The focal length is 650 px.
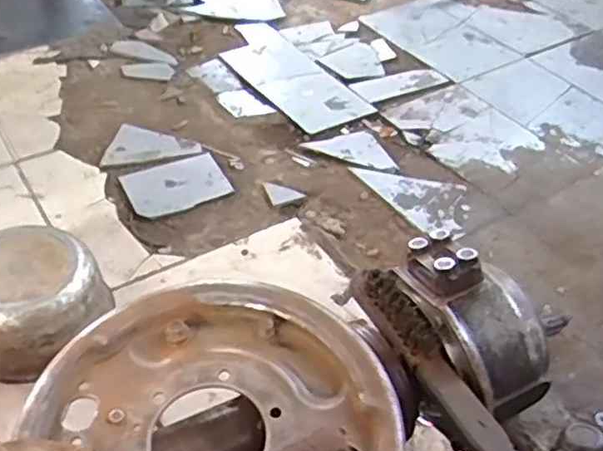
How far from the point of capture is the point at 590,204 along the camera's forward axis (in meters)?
1.245

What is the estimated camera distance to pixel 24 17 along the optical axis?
1.638 meters

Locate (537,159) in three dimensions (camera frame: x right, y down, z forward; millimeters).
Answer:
(489, -137, 1360)

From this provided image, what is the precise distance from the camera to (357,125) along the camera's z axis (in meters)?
1.442

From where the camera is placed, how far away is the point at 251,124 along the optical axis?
144.2cm

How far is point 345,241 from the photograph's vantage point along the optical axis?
1203 mm

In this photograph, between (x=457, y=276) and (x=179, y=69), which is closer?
(x=457, y=276)

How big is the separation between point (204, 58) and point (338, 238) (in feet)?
2.189

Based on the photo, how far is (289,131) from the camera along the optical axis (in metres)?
1.416

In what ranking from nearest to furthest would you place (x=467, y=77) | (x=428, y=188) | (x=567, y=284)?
(x=567, y=284) → (x=428, y=188) → (x=467, y=77)

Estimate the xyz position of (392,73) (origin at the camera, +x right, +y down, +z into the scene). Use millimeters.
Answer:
(217, -361, 1567)

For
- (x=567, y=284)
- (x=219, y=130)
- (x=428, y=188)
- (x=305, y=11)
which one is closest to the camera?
(x=567, y=284)

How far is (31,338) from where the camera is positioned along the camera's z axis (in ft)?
2.934

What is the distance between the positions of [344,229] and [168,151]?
0.396 meters

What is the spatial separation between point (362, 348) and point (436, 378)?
0.072m

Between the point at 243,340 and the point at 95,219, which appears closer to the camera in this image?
the point at 243,340

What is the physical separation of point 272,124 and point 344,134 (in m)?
0.165

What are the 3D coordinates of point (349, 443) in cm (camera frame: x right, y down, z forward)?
(3.8, 17.1, 50.9)

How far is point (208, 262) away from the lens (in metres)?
1.127

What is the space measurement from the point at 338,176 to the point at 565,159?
0.488 m

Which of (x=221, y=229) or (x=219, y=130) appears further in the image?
(x=219, y=130)

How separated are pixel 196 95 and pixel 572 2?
109.1 centimetres

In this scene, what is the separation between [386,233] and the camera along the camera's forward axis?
1.201 meters
